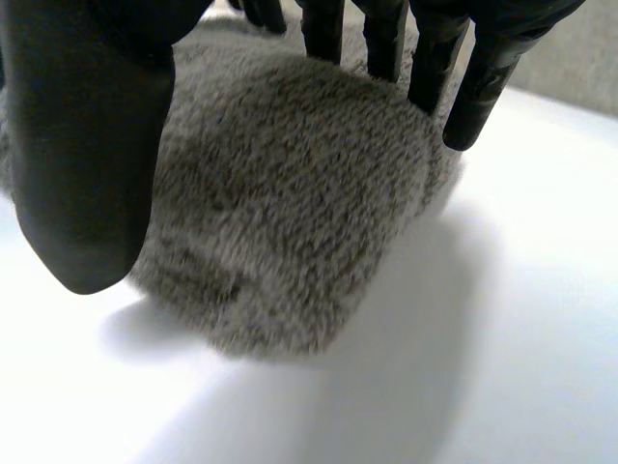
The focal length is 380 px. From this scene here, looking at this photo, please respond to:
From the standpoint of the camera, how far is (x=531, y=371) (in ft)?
0.77

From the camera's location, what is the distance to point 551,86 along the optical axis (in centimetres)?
50.8

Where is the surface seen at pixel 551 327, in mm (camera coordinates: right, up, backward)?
(166, -67, -255)

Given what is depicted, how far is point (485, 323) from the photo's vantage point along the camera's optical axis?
25.8 cm

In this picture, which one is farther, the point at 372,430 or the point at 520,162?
the point at 520,162

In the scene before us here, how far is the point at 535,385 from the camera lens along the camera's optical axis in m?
0.23

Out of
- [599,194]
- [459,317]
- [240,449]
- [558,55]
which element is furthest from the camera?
[558,55]

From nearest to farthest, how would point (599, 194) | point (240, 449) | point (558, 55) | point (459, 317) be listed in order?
point (240, 449) → point (459, 317) → point (599, 194) → point (558, 55)

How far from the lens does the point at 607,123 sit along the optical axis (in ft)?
1.44

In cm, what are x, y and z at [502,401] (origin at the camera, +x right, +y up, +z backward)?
(11.7, -10.2, -22.3)

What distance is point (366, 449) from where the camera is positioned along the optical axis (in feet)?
0.68

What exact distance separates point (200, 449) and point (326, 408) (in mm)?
73

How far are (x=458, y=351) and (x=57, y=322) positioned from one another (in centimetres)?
26.7

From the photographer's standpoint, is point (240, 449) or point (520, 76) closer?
point (240, 449)

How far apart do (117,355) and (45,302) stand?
0.07 meters

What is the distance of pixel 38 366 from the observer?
0.769ft

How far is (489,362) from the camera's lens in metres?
0.24

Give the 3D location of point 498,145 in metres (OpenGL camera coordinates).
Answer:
(0.204, 0.088, -0.399)

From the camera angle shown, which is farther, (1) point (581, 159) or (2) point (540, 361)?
(1) point (581, 159)

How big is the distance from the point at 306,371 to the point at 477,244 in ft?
0.57

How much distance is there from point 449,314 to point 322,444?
0.397 ft

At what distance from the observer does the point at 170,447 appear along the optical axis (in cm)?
20.6

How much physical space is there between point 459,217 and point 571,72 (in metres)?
0.33
